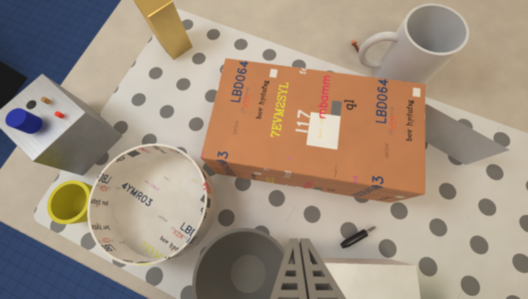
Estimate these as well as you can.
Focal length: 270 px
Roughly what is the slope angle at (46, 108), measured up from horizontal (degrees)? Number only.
0

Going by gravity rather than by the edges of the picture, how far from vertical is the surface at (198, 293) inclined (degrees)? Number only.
13

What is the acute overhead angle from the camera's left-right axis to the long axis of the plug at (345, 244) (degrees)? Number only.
27

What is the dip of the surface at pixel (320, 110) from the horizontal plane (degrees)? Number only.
0

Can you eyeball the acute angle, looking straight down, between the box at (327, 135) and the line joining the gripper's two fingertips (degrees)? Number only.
9

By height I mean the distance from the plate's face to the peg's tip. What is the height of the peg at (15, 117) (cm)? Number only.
2.1

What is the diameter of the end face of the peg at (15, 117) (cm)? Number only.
2.2

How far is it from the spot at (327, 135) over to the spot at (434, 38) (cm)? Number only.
21.1

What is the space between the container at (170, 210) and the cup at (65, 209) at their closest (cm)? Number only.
1.0

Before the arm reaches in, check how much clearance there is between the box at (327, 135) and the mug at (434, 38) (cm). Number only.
3.0

